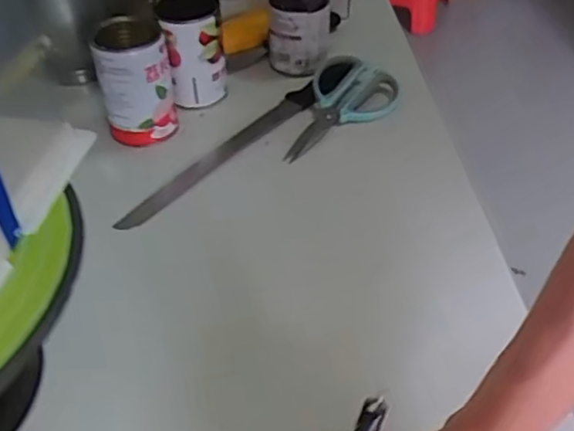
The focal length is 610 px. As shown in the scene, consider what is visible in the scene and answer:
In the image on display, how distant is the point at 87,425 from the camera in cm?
45.0

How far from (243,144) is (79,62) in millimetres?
231

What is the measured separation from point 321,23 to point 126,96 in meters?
0.256

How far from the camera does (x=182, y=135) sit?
657 mm

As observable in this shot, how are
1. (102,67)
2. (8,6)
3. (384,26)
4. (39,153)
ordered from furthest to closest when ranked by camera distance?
(384,26), (8,6), (102,67), (39,153)

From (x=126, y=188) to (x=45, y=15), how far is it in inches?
8.11

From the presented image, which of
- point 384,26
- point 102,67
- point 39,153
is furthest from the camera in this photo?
point 384,26

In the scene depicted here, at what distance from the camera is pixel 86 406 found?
457mm

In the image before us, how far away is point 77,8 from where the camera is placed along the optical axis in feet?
2.167

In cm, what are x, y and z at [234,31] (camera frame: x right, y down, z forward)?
(-6.9, -23.9, 78.9)

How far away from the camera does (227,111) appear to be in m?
0.701

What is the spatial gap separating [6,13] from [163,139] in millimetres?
223

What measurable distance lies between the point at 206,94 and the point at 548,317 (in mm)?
467

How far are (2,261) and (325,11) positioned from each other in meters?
0.493

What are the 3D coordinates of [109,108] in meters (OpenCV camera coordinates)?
(-0.181, -0.109, 0.620)

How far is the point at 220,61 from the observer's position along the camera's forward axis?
0.665 meters

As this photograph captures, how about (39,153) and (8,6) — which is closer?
(39,153)

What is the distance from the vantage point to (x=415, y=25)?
2.652 metres

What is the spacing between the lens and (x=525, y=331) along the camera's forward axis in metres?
0.337

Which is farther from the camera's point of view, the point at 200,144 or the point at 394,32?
the point at 394,32

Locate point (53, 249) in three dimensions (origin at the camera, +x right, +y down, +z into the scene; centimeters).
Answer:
(-13.6, 2.0, 35.5)

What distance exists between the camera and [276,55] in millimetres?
741

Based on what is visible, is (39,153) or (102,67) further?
(102,67)
